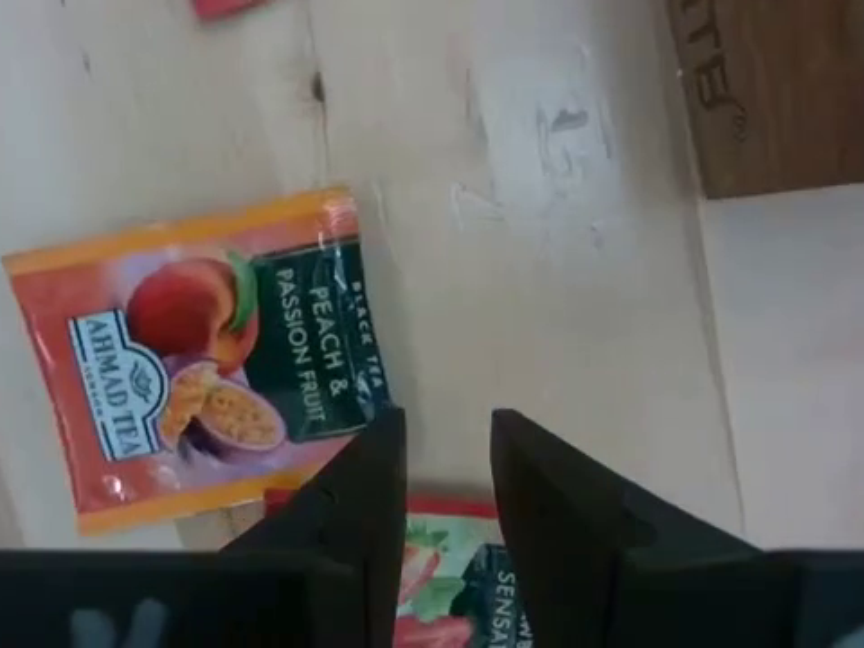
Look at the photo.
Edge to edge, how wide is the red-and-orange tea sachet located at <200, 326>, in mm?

Approx. 74 mm.

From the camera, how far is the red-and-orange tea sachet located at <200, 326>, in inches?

Approx. 5.1 in.

